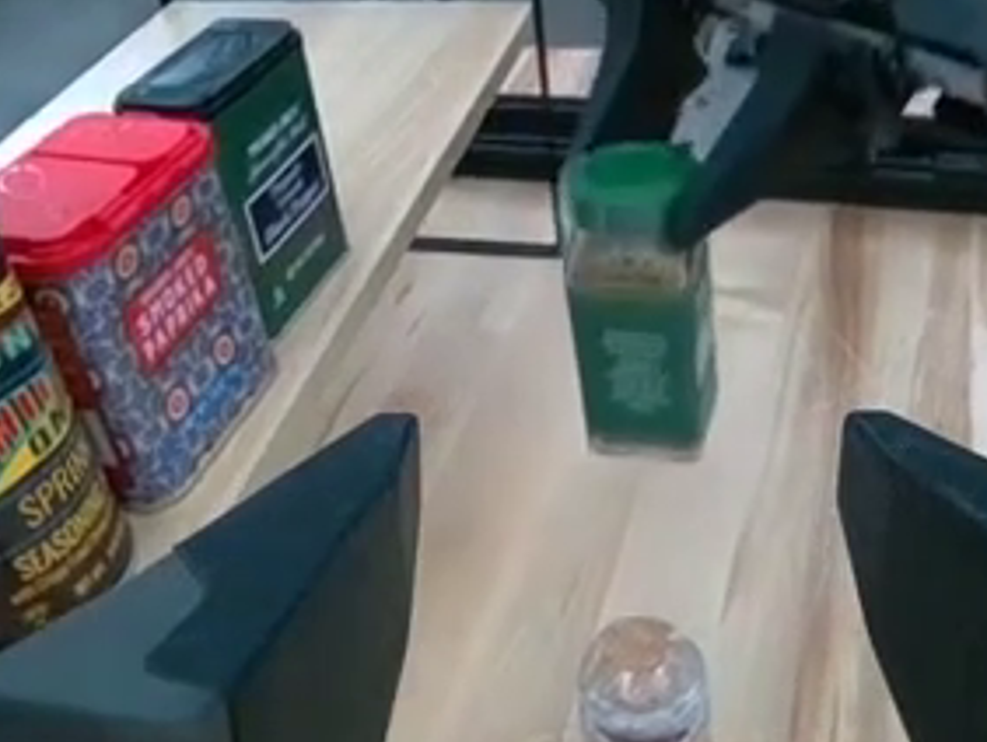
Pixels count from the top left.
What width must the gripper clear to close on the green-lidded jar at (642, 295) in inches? 1.8in
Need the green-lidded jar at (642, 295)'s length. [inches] 4.3in
